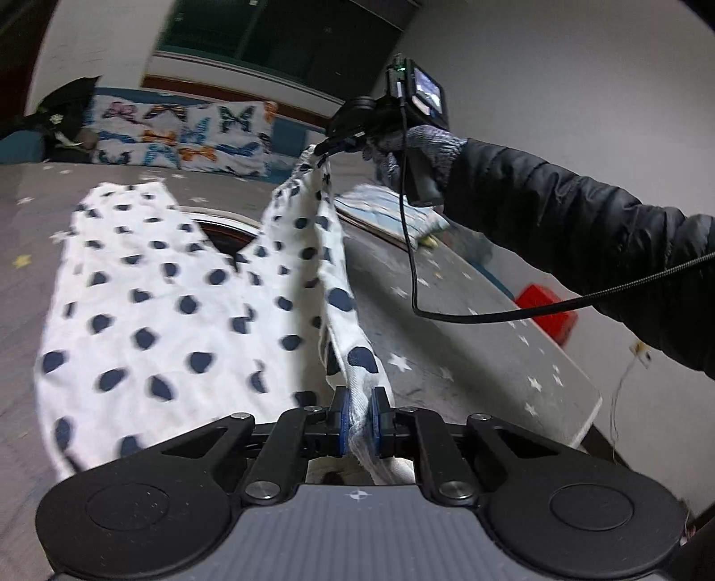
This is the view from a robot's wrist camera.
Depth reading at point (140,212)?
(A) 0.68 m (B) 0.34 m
(B) 0.34 m
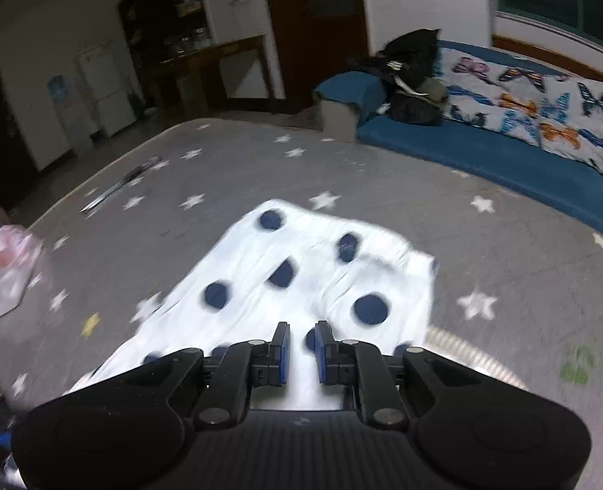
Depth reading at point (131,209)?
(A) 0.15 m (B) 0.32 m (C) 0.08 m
(B) 0.32 m
